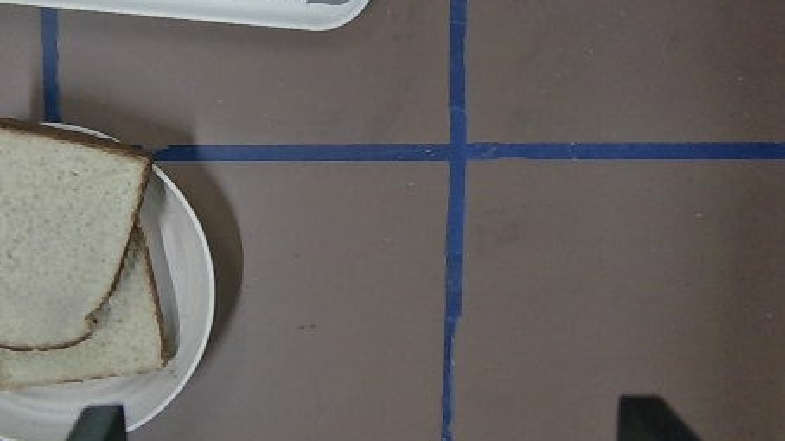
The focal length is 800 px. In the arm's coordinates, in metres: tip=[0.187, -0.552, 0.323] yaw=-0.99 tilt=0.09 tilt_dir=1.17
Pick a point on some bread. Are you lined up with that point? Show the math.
Bread: pixel (40, 201)
Going straight down, the gripper lands at: (356, 202)
Gap right in the picture ≈ -0.173 m
Gap up in the picture ≈ 0.010 m
Picture right, in the arm's axes = (cos(yaw), sin(yaw)) = (cos(-0.99), sin(-0.99)) = (0.549, -0.836)
Picture up, in the arm's axes = (-sin(yaw), cos(yaw)) = (0.836, 0.549)
Move = gap right × picture right + gap up × picture up = -0.173 × (0.549, -0.836) + 0.010 × (0.836, 0.549) = (-0.087, 0.150) m
Target = tip + move = (0.187, -0.552) + (-0.087, 0.150) = (0.100, -0.402) m
Length of the move = √((-0.087)² + 0.150²) = 0.173 m
Lined up (within 0.02 m)? 0.173 ≥ 0.02, so no
